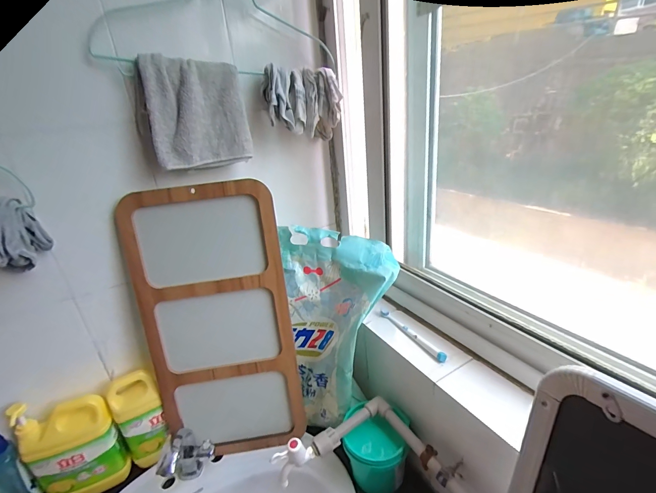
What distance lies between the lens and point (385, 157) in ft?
2.283

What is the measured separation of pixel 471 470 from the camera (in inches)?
21.49

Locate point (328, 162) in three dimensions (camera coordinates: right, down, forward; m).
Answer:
(0.002, -0.210, 0.825)

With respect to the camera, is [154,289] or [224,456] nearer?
[154,289]

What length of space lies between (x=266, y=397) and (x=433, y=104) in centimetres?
69.3

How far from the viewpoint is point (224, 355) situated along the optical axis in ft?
2.317

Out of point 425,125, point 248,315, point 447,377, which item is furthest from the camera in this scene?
point 248,315

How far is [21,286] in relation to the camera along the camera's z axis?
61.6 cm

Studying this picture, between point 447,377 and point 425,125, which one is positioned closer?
point 447,377

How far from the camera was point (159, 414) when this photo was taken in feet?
2.387

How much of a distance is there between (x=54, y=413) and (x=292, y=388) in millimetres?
473

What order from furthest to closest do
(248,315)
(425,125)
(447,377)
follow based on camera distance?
(248,315) → (425,125) → (447,377)

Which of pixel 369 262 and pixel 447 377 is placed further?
pixel 369 262

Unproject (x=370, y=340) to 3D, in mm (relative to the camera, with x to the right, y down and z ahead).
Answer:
(97, 214, 754)

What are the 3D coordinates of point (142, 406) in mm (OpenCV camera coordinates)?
(-401, 345, 711)

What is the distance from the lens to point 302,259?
2.467 feet

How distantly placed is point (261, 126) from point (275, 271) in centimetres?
30.9

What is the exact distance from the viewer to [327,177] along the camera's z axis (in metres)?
0.838

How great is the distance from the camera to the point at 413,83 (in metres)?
0.599

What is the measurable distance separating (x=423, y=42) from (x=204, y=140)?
0.420 meters

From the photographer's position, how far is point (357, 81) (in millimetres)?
748

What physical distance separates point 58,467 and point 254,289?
0.524 meters

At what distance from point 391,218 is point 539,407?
18.56 inches
